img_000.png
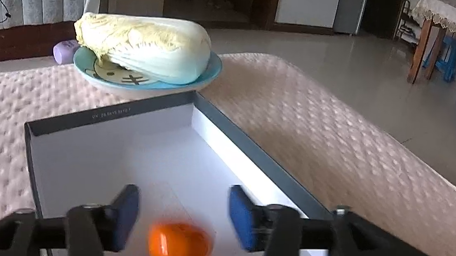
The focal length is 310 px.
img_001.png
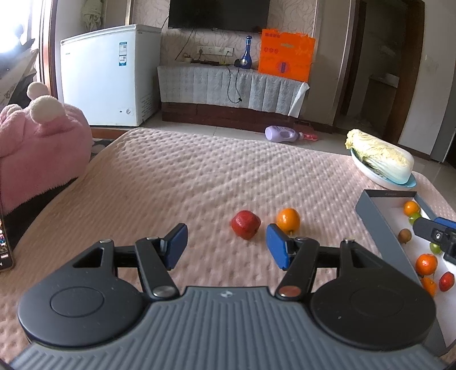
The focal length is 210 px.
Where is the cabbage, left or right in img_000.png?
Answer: Left.
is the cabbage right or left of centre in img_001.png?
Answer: Right.
